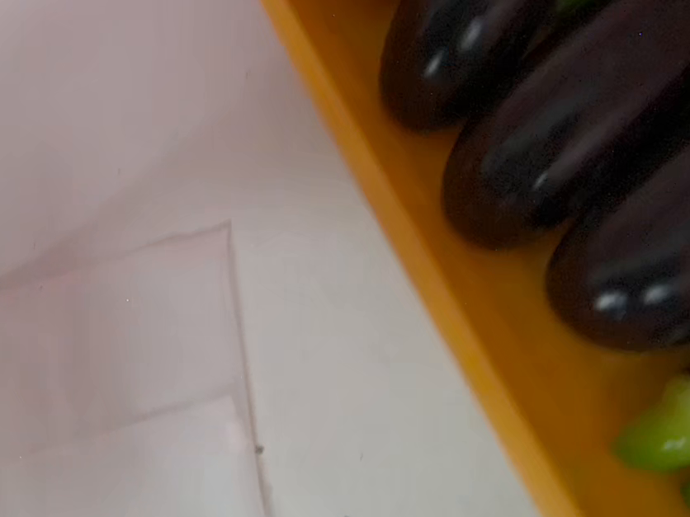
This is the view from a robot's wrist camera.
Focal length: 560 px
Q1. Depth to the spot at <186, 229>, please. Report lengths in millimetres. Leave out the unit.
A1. 269

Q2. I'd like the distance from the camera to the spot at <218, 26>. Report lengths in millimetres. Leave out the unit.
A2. 276

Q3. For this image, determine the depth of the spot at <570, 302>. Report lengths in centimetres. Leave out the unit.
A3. 18.2

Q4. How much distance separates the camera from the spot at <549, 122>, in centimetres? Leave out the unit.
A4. 18.6

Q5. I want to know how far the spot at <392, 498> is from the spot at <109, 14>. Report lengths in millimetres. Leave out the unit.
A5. 279

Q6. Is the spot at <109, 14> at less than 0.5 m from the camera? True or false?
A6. True.

